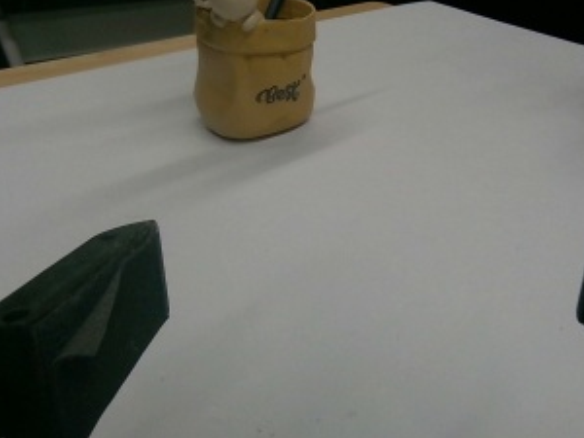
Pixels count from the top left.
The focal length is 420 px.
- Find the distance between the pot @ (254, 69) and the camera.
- Depth: 26.2 cm.
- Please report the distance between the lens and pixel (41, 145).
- 28.7 cm, roughly.
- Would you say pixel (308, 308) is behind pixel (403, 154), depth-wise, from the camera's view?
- no
